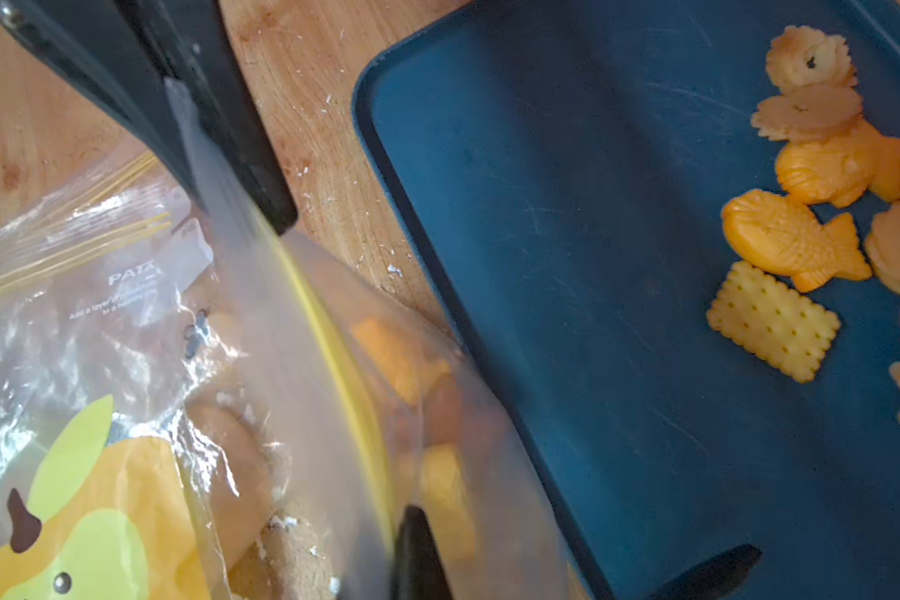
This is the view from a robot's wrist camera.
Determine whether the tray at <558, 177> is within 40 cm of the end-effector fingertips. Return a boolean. True
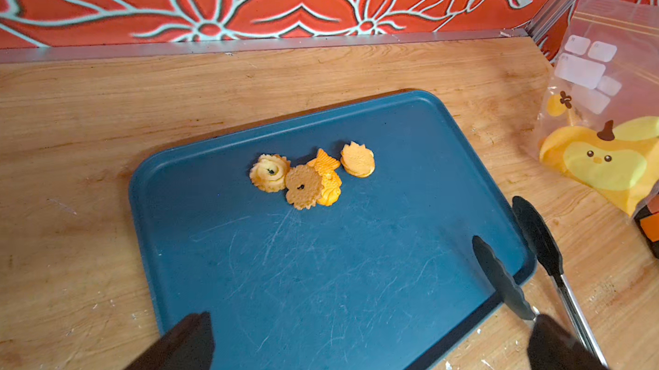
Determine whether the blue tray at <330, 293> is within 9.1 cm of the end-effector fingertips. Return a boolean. False
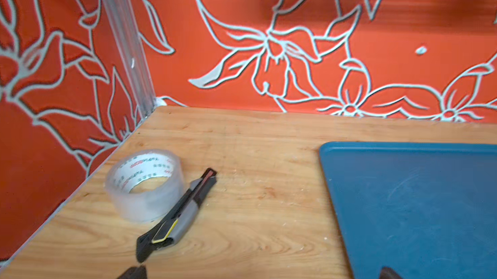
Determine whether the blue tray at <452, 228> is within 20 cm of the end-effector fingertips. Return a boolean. False
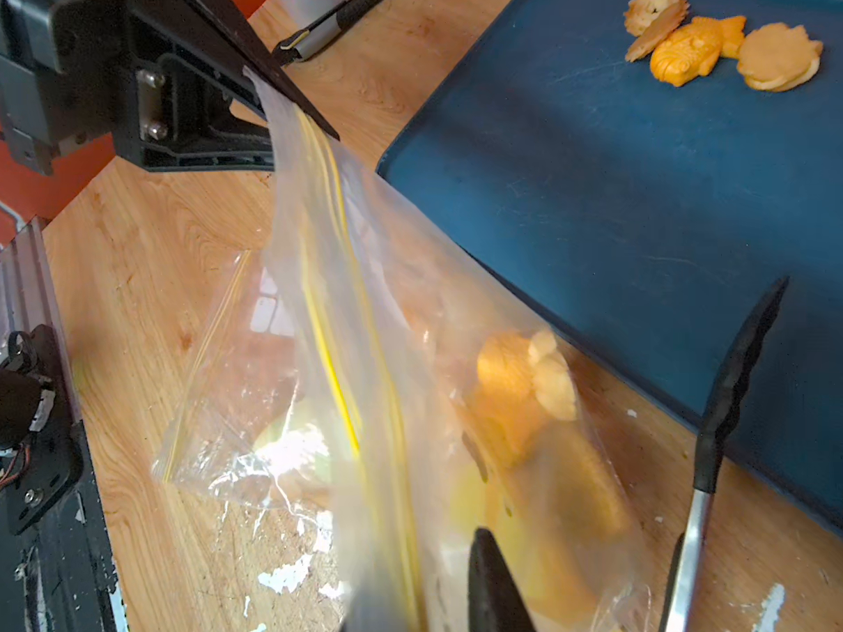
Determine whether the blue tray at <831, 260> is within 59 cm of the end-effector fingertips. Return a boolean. True
